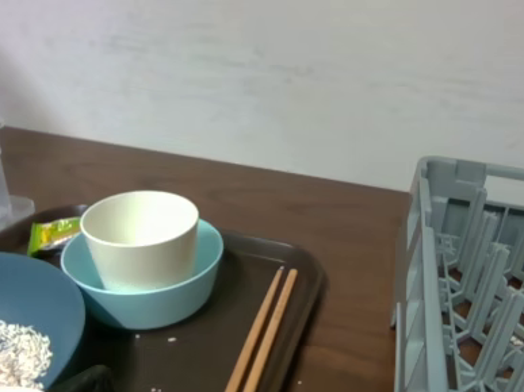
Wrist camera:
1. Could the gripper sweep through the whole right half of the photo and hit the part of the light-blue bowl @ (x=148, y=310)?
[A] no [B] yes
A
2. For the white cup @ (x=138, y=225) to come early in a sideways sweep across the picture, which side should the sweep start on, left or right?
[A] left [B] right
A
